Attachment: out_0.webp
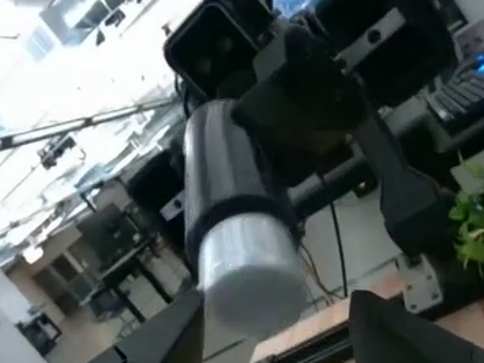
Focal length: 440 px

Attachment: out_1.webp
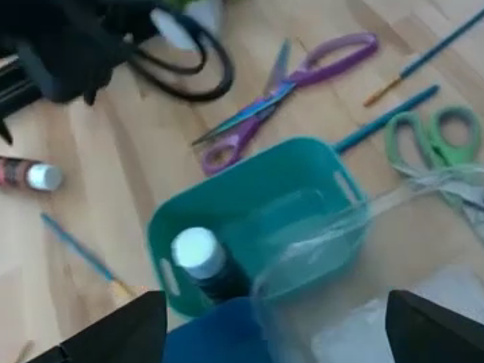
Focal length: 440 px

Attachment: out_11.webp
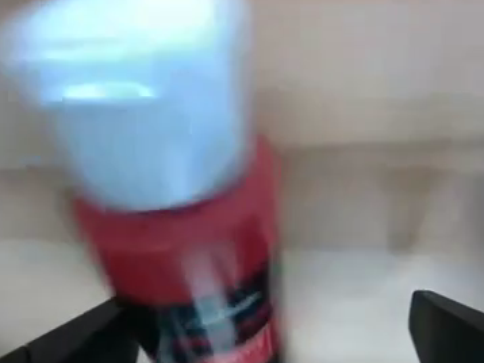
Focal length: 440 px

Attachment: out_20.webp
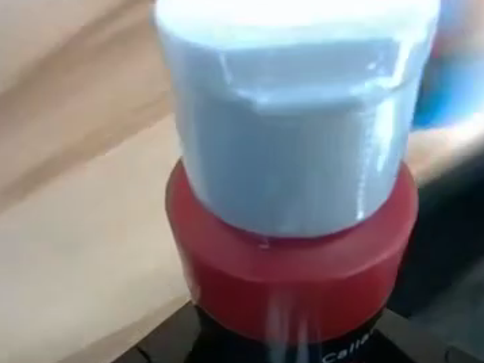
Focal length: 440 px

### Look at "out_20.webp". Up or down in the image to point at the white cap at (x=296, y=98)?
up

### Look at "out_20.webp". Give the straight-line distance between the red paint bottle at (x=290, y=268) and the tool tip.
5.6 centimetres

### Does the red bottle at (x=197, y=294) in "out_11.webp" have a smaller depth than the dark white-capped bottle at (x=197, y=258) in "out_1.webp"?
yep

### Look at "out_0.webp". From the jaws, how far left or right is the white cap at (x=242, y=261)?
0.9 centimetres left

